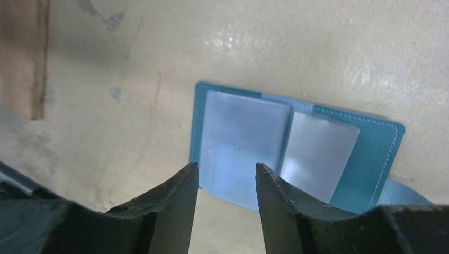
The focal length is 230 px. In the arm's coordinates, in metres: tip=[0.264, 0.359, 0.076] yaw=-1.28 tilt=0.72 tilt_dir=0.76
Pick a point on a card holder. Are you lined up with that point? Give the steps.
Card holder: pixel (234, 112)
Going straight down, the gripper lands at: (248, 150)
Gap right in the picture ≈ -0.012 m
Gap up in the picture ≈ 0.032 m
Picture right, in the arm's axes = (cos(yaw), sin(yaw)) = (cos(-1.28), sin(-1.28)) = (0.287, -0.958)
Picture up, in the arm's axes = (-sin(yaw), cos(yaw)) = (0.958, 0.287)
Move = gap right × picture right + gap up × picture up = -0.012 × (0.287, -0.958) + 0.032 × (0.958, 0.287) = (0.027, 0.021) m
New position = tip + move = (0.264, 0.359) + (0.027, 0.021) = (0.291, 0.380) m
Distance to move = √(0.027² + 0.021²) = 0.034 m
Lined up (within 0.02 m)? 0.034 ≥ 0.02, so no
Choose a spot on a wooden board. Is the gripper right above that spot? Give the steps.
Wooden board: pixel (24, 13)
Going straight down, the gripper lands at: (248, 150)
Gap right in the picture ≈ -0.246 m
Gap up in the picture ≈ 0.130 m
Picture right, in the arm's axes = (cos(yaw), sin(yaw)) = (cos(-1.28), sin(-1.28)) = (0.287, -0.958)
Picture up, in the arm's axes = (-sin(yaw), cos(yaw)) = (0.958, 0.287)
Move = gap right × picture right + gap up × picture up = -0.246 × (0.287, -0.958) + 0.130 × (0.958, 0.287) = (0.054, 0.273) m
New position = tip + move = (0.264, 0.359) + (0.054, 0.273) = (0.318, 0.632) m
Distance to move = √(0.054² + 0.273²) = 0.278 m
Lined up (within 0.02 m)? 0.278 ≥ 0.02, so no
